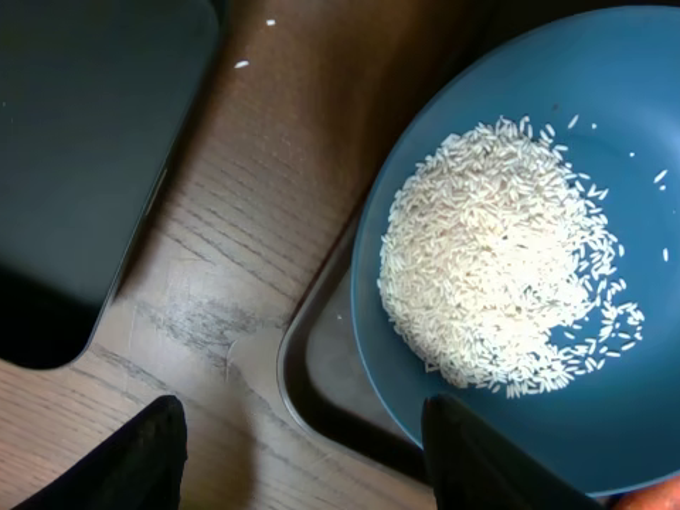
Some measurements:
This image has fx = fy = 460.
[request] Scanning the image from left to right, would you reach the rice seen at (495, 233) before or after the gripper?
[reply] after
[request] Which way should the rice slide to get farther from the centre of the photo, right or left?
[reply] right
[request] Which side edge of the image is the dark-blue bowl seen at (643, 68) not close to, left or right?
[reply] left
